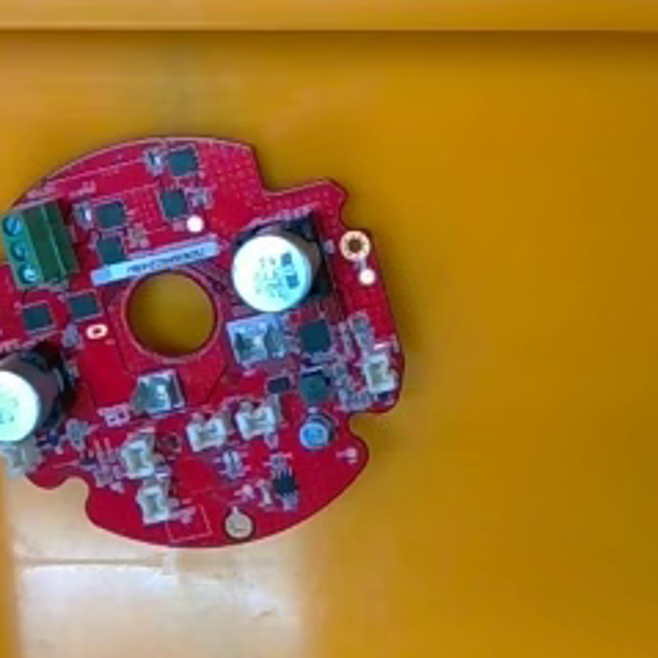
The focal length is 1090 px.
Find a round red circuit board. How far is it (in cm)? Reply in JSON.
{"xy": [180, 340], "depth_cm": 23.4}
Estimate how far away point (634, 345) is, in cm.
24.4
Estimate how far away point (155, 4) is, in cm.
15.0
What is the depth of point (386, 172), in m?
0.228
